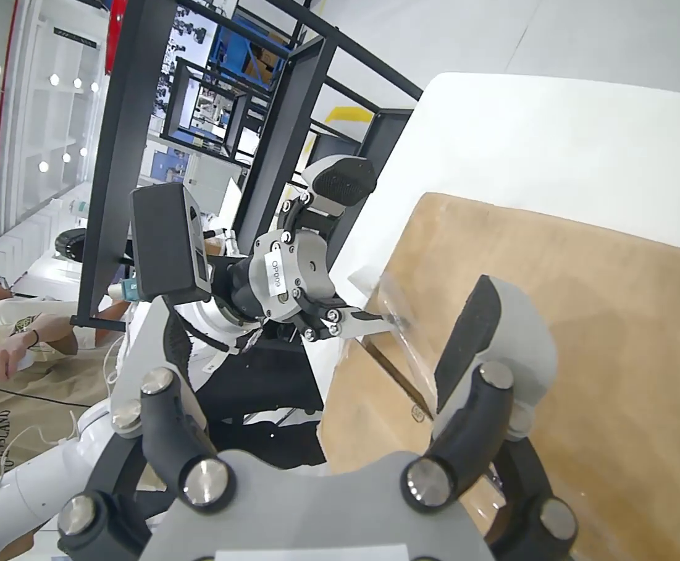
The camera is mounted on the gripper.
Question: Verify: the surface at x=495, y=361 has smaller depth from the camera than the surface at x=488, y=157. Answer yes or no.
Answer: yes

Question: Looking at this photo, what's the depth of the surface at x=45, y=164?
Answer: 4.16 meters, roughly.

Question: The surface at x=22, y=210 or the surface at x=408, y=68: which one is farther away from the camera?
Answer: I think the surface at x=22, y=210.

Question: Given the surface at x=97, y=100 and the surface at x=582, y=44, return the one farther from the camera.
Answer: Looks like the surface at x=97, y=100.

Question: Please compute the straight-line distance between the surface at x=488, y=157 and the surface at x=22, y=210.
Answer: Roughly 6.49 meters.

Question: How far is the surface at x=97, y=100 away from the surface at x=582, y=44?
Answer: Best guess: 5.82 meters.

